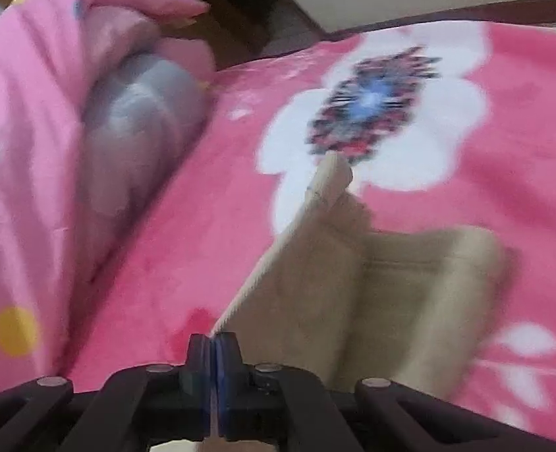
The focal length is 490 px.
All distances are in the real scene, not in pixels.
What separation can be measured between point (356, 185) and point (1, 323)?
0.387 meters

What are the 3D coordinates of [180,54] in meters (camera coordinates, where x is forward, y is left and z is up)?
(0.743, 0.149, 0.273)

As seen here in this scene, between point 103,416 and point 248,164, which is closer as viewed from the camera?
point 103,416

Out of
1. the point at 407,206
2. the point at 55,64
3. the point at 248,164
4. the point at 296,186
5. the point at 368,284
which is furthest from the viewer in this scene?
the point at 55,64

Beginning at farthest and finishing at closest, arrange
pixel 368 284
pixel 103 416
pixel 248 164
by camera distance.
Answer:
pixel 248 164 → pixel 368 284 → pixel 103 416

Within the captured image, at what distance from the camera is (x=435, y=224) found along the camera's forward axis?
24.7 cm

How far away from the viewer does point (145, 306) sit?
459 mm

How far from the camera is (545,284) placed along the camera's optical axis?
0.177 metres

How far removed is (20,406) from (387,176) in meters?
0.266

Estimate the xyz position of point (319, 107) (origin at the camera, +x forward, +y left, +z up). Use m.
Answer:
(0.447, -0.040, 0.108)

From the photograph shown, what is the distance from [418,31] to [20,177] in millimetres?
456

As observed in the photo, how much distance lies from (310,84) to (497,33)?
0.234m

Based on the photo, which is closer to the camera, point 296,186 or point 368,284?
point 368,284

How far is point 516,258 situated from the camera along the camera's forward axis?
195 mm

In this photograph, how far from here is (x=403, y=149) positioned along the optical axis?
0.308m

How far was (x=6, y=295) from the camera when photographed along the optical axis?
1.541 ft

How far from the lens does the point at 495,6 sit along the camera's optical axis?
3.879 feet

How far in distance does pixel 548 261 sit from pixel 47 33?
0.663m

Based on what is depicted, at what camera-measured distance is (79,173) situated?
554mm

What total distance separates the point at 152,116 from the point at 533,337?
55.5 centimetres

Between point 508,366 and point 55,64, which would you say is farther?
point 55,64

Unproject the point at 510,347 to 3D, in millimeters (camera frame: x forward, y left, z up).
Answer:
(173, -91, -46)

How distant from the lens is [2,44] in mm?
611
